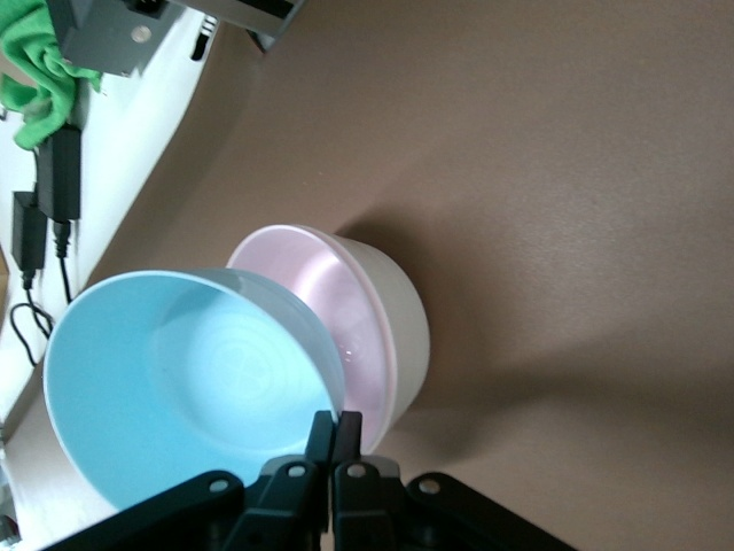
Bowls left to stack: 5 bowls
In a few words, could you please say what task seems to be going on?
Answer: Stacking or nesting bowls
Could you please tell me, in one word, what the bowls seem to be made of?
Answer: Plastic
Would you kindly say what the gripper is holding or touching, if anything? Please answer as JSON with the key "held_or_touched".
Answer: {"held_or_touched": "light blue bowl"}
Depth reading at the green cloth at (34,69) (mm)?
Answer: 473 mm.
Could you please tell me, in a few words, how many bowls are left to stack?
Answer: 5 bowls
